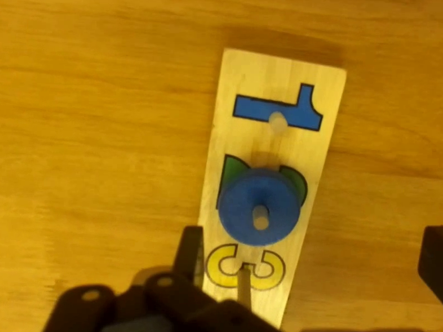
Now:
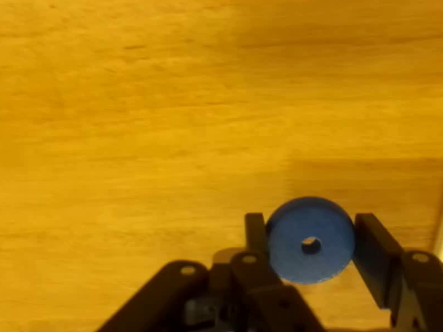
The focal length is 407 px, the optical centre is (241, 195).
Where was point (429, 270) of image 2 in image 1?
on the gripper
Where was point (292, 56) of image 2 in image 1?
[44, 87]
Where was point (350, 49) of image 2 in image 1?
[114, 90]
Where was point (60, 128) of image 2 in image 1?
out of view
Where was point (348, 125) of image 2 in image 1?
[116, 177]
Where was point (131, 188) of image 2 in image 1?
out of view
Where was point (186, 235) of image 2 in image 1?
out of view
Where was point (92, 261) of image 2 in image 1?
out of view
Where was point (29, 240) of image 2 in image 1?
out of view
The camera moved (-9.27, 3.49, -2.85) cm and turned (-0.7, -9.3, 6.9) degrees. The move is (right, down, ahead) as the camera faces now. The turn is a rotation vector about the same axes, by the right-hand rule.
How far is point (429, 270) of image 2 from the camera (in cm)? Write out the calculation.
Same point in image 1: it moves with the camera, so can't triangulate
Depth by eye ≈ 12.0 cm
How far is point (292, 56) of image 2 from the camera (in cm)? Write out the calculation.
Same point in image 1: (44, 87)
Lens distortion: small
Without the rotation = (44, 87) rotated by (0.7, 9.3, -6.9) degrees = (109, 108)
Shift in x = 109 - 292 = -183 px
Pixels from centre = 109 - 241 = -132 px
Depth = (focal length × move right - pixels from centre × move ahead) / shift = (407 × (-9.27) - (-132) × (-2.85)) / (-183) = (-3772.89 - 376.2) / (-183) = -4149.09 / (-183) = 22.7 cm
